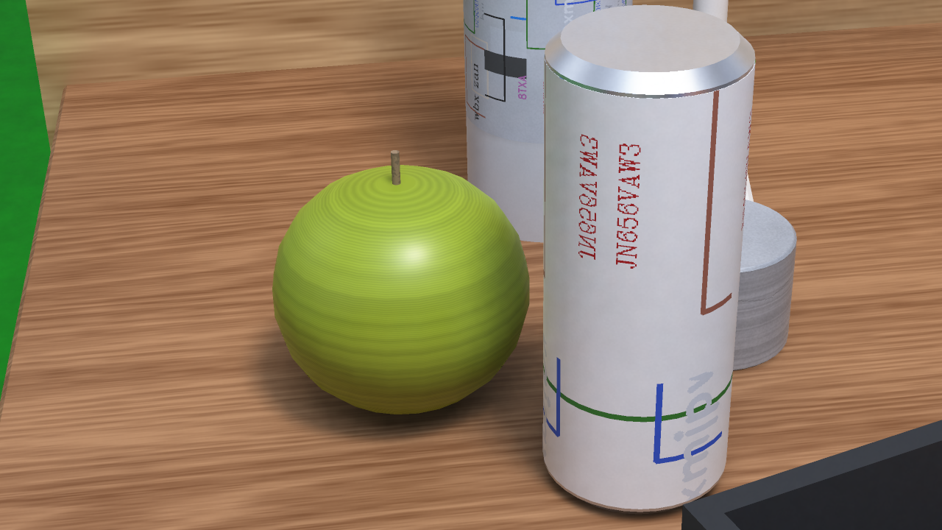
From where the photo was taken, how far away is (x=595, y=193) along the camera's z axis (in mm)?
404

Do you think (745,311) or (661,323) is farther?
(745,311)

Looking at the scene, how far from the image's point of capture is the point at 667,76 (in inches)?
15.27

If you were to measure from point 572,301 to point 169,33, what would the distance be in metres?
0.354

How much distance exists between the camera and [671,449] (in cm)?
44.0

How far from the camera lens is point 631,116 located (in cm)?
39.0

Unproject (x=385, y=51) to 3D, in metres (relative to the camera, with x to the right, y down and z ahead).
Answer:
(-0.039, -0.097, 0.738)

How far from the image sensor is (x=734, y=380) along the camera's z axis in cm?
51.2

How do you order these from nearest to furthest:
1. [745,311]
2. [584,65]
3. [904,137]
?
[584,65] < [745,311] < [904,137]

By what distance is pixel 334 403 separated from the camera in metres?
0.505

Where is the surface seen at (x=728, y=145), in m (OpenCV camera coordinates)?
(0.064, -0.030, 0.401)

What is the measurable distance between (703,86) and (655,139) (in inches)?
0.67

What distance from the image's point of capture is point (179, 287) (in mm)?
569

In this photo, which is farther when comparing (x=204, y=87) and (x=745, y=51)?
(x=204, y=87)

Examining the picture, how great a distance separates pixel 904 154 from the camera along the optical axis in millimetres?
648

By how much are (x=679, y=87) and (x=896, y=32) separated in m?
0.407

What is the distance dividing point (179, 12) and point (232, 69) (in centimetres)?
3.6
